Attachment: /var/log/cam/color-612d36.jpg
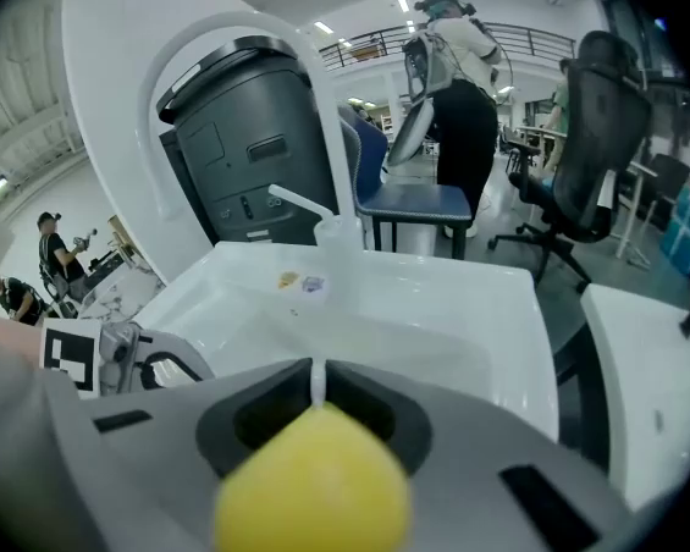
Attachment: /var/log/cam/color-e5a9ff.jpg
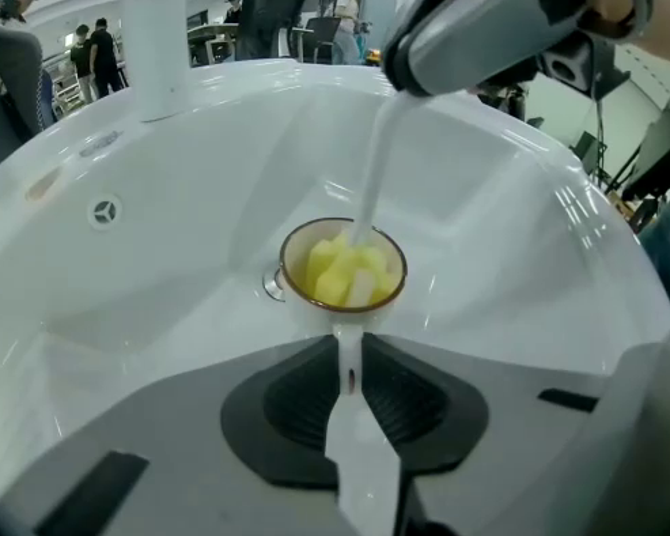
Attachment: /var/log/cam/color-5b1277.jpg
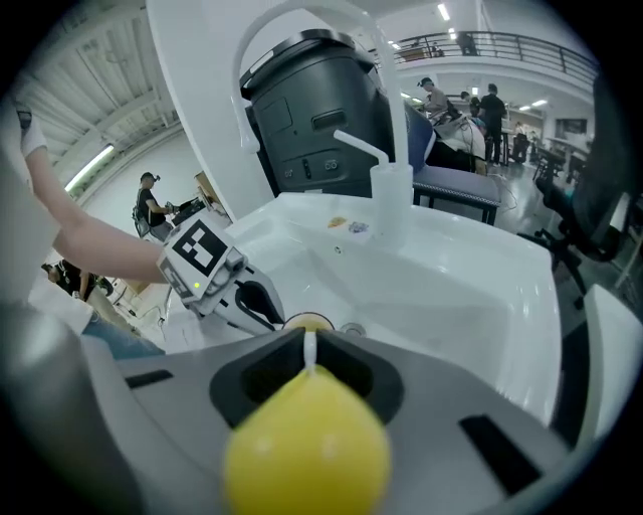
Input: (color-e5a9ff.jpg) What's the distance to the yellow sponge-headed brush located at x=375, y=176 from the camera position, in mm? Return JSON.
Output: {"result_mm": 86}
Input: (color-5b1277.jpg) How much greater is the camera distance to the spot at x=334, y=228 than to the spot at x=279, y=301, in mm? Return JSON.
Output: {"result_mm": 69}
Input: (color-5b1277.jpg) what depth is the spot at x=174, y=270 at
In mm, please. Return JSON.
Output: {"result_mm": 124}
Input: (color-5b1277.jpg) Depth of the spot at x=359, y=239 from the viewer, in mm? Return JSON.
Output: {"result_mm": 260}
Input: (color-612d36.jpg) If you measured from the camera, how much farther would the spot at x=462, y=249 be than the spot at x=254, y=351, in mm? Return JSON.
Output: {"result_mm": 270}
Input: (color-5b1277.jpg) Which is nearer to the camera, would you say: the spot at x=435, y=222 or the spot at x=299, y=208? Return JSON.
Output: {"result": "spot at x=435, y=222"}
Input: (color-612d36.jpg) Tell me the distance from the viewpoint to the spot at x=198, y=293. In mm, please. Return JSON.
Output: {"result_mm": 378}
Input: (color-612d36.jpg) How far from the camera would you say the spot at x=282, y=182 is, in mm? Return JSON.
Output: {"result_mm": 496}
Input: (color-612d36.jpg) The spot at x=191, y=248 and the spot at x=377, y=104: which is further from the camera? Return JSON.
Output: {"result": "spot at x=377, y=104"}
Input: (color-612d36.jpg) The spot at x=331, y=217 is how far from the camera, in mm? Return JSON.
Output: {"result_mm": 202}
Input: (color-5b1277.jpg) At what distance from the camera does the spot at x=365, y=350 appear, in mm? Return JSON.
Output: {"result_mm": 71}
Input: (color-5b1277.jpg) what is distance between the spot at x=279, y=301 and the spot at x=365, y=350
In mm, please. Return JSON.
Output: {"result_mm": 191}
